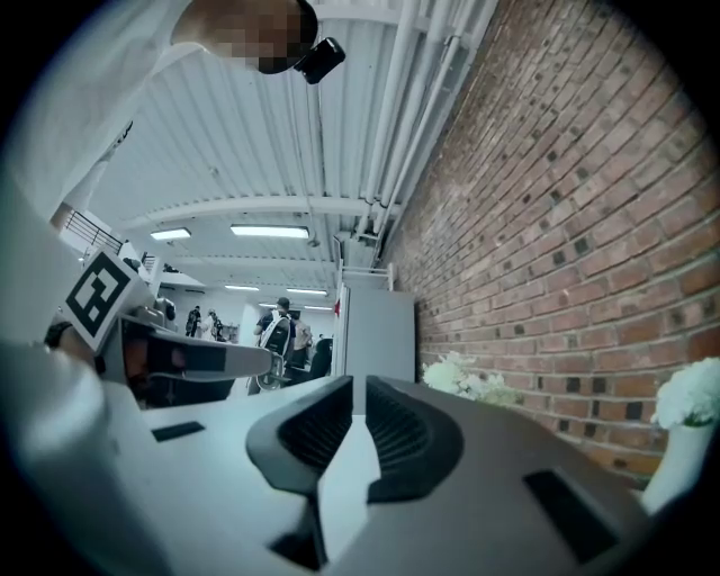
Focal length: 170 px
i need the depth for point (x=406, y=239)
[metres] 1.65 meters
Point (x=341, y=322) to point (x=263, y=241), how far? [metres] 2.83 meters
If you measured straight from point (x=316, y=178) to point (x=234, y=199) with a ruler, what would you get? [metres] 1.36 meters
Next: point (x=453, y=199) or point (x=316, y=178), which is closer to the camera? point (x=453, y=199)
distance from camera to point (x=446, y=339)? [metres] 0.88 meters
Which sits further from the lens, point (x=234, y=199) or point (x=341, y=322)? point (x=234, y=199)
